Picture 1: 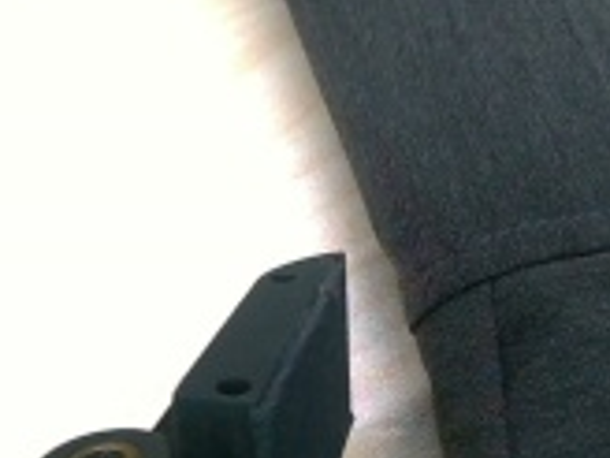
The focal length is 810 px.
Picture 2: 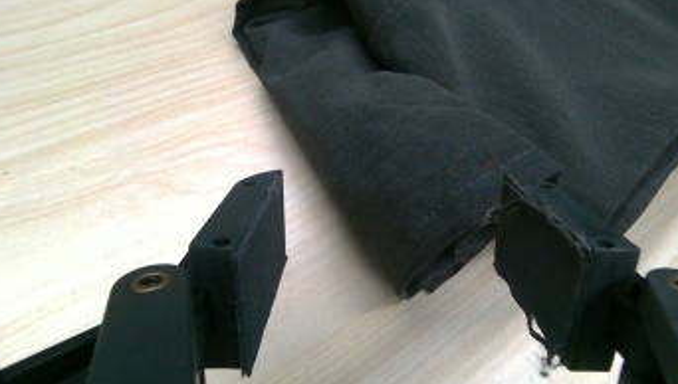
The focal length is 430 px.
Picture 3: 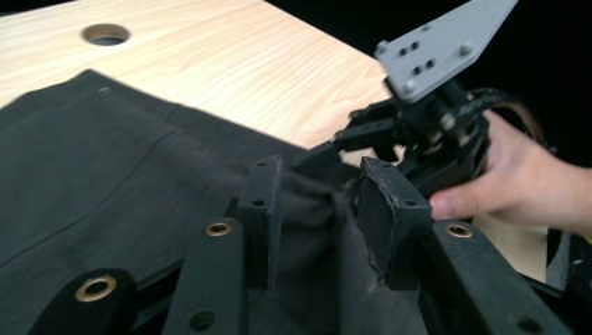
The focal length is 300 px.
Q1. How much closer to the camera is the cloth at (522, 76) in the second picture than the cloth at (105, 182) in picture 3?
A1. 5.6 centimeters

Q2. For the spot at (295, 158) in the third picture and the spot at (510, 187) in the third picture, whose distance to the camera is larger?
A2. The spot at (295, 158) in the third picture

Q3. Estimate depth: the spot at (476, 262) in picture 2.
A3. About 17.2 centimeters

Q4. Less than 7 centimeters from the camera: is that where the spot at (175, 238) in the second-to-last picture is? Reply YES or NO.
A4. NO

